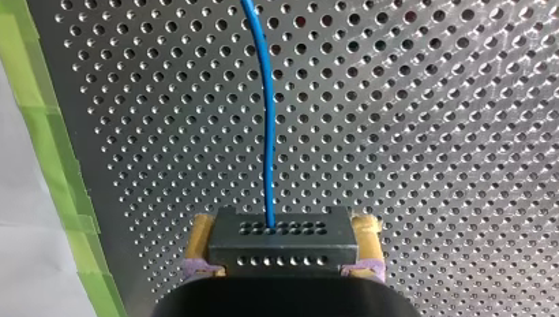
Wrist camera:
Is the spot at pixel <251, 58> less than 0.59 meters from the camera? Yes.
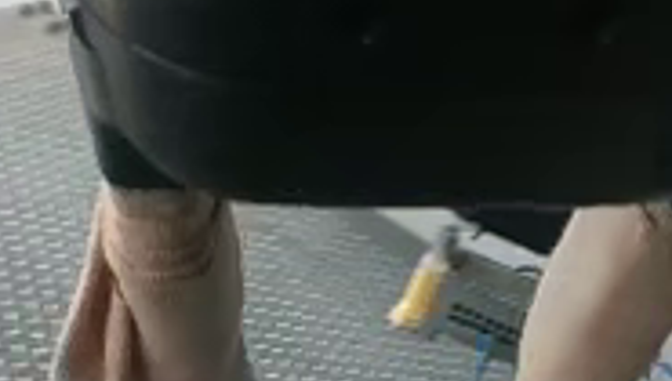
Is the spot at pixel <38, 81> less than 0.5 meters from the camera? No.
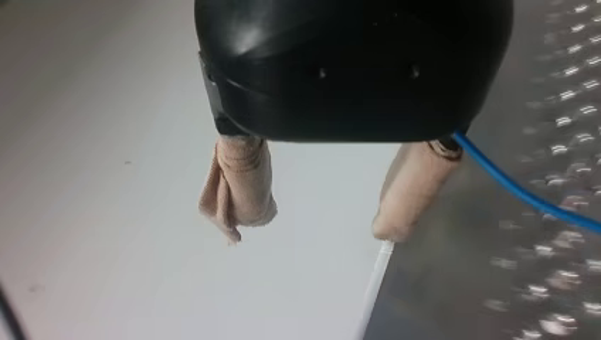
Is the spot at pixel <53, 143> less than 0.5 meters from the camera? Yes.
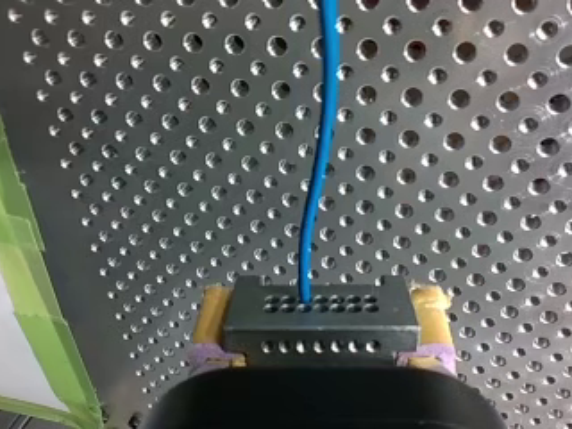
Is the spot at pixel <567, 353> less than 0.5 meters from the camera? Yes.
